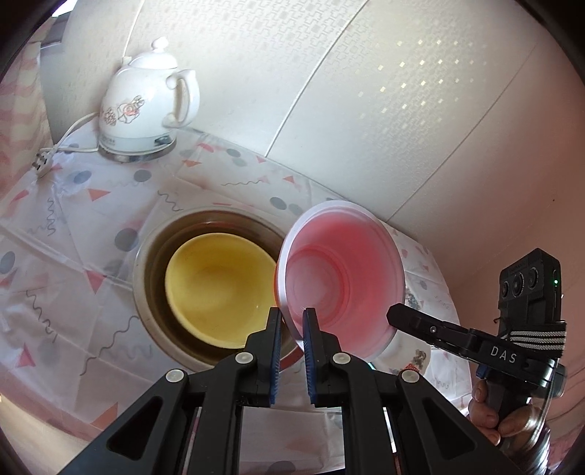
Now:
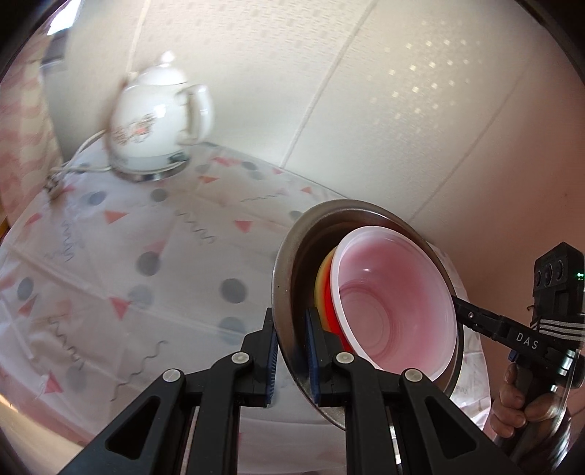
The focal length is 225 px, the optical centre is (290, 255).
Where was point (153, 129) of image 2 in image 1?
[142, 110]
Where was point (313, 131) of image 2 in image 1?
[298, 122]
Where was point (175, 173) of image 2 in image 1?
[160, 156]
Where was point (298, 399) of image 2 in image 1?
hidden
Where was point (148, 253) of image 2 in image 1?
[126, 230]
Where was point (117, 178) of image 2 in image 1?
[103, 158]
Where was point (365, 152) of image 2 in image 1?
[349, 144]
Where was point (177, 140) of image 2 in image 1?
[164, 122]
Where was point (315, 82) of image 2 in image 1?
[304, 74]
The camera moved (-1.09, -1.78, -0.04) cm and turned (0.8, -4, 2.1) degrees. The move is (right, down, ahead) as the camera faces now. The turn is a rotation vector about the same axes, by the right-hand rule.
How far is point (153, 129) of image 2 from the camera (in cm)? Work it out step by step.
Match in image 1: (142, 110)
Lens distortion: too large to triangulate
Estimated depth: about 22.9 cm
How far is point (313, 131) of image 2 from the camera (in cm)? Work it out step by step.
Match in image 1: (298, 122)
Lens distortion: too large to triangulate
Estimated depth: about 39.9 cm
